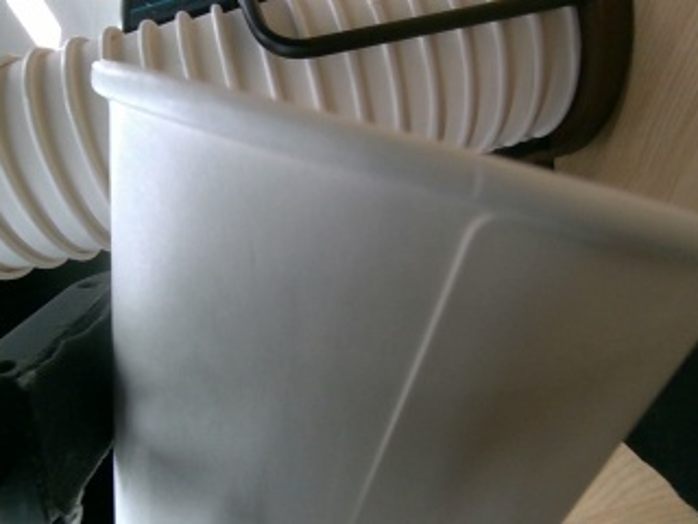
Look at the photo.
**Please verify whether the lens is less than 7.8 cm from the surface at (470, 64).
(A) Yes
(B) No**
B

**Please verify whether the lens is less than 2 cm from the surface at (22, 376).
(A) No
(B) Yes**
A

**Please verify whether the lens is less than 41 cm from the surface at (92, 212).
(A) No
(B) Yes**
B

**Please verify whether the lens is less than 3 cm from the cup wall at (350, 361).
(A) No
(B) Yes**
A

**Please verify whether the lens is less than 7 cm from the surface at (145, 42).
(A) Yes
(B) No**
B

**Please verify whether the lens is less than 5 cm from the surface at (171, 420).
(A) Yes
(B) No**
B

